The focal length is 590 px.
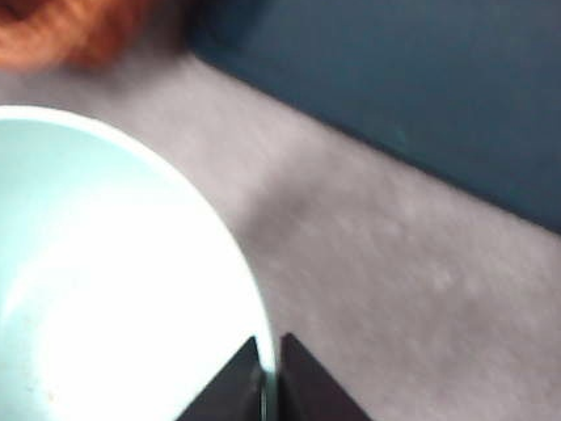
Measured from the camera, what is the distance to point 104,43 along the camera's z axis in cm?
27.9

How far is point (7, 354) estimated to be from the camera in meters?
0.17

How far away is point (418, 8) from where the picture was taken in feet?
0.89

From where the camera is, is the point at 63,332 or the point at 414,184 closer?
the point at 63,332

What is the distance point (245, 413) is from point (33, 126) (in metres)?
0.08

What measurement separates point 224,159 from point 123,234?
115 mm

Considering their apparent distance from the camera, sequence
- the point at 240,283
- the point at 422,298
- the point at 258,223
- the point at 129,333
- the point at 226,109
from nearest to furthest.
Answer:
the point at 240,283
the point at 129,333
the point at 422,298
the point at 258,223
the point at 226,109

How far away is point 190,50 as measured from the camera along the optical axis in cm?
29.2

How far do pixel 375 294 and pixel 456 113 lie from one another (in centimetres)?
8.4

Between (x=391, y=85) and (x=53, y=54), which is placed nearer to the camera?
(x=53, y=54)

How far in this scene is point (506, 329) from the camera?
0.746 ft

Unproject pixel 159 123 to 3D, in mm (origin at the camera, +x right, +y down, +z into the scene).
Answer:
(-59, -42, 287)

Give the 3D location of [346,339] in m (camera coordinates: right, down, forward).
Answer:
(0.027, 0.052, 0.238)

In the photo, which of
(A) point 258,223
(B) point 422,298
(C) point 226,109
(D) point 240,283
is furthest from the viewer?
(C) point 226,109

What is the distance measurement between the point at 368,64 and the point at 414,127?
38mm

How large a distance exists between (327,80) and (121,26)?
4.02 inches

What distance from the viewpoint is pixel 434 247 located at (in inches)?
9.52

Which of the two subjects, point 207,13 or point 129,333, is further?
point 207,13

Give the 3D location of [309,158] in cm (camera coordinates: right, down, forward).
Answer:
(1.3, -2.4, 26.5)

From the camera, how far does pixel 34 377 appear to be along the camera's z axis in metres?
0.17

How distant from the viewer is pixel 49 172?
0.15 m

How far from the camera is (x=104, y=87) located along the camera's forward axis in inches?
11.82

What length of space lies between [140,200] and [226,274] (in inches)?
1.16
